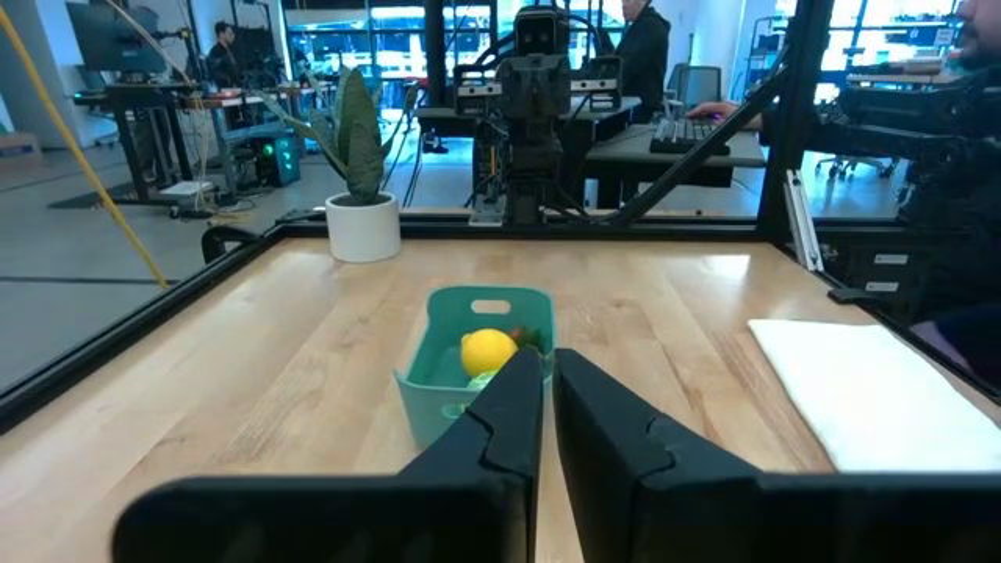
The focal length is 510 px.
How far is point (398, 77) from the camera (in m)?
4.13
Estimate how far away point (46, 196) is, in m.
4.27
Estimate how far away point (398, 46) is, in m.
4.06
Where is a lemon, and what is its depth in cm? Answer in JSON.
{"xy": [488, 344], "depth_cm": 38.3}
